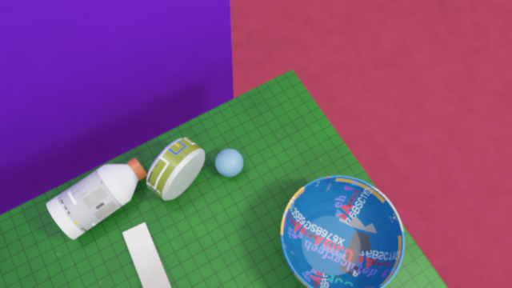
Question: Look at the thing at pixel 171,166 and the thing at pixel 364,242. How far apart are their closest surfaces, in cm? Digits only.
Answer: 13.4

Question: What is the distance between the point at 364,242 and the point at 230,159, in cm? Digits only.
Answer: 21.4

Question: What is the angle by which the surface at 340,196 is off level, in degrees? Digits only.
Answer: 61

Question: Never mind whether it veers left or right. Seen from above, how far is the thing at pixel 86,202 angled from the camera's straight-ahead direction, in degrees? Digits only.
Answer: 48

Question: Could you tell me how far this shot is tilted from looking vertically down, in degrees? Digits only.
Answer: 23

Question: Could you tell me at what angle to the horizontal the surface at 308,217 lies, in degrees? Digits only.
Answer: 47

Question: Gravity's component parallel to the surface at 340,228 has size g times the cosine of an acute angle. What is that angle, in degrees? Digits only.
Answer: 90

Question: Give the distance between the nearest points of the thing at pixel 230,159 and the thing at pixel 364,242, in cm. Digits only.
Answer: 9.3

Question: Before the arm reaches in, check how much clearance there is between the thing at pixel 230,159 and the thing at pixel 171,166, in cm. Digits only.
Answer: 1.6

